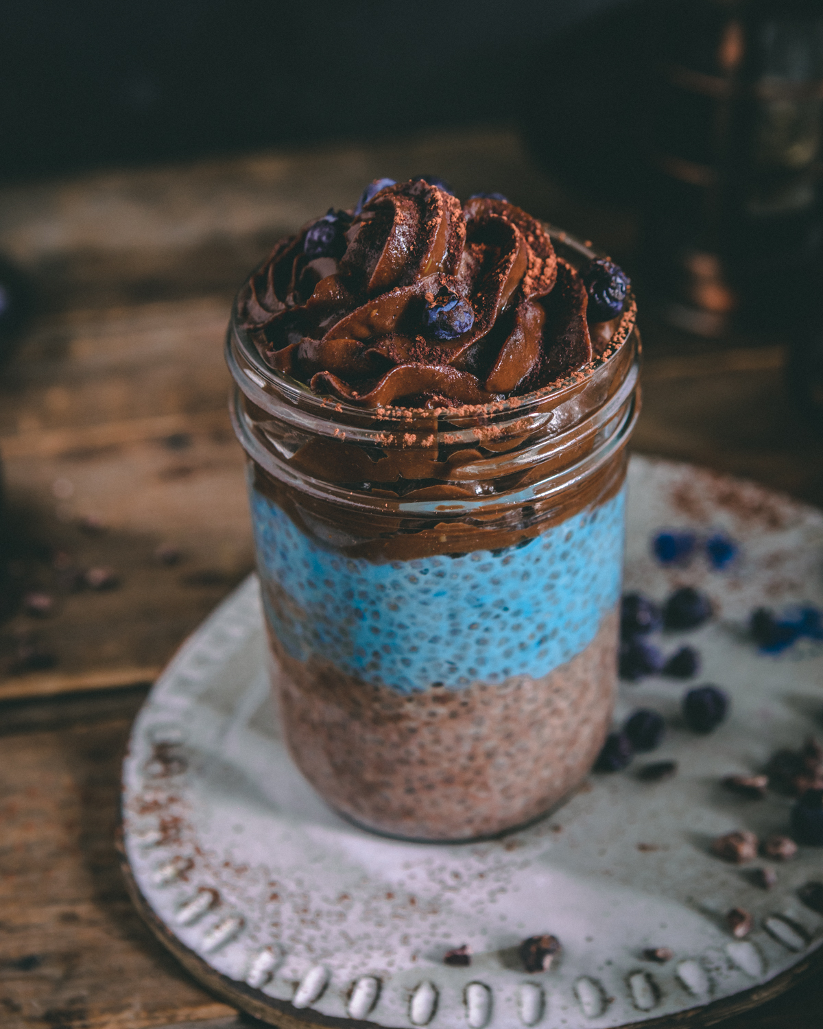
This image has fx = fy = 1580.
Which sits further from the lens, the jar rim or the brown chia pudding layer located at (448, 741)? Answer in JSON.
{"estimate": "brown chia pudding layer"}
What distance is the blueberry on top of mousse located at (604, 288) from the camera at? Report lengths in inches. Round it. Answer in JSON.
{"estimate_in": 12}
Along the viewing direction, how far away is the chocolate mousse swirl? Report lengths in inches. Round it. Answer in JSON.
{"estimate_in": 12}
